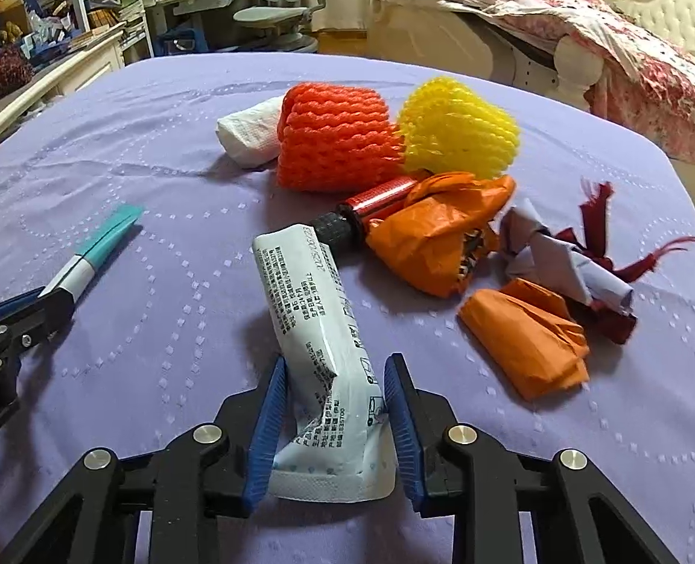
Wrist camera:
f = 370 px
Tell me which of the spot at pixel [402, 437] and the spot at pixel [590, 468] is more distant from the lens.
the spot at pixel [402, 437]
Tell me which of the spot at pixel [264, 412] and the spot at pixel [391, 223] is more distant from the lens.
the spot at pixel [391, 223]
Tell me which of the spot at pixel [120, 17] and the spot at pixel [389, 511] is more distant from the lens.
the spot at pixel [120, 17]
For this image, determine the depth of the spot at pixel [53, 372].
13.0cm
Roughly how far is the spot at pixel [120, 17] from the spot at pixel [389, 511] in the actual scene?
189.0cm
